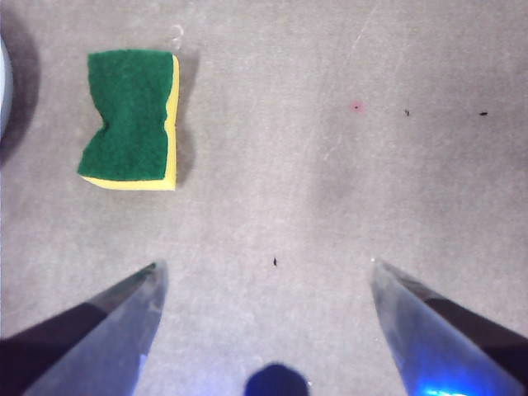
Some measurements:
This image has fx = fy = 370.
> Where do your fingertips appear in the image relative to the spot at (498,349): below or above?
In the image, the fingertips are above the spot at (498,349).
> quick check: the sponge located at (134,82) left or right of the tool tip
The sponge located at (134,82)? left.
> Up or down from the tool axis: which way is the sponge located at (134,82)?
Move the gripper up.
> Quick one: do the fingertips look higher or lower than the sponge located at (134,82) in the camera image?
The fingertips are lower in the camera image.
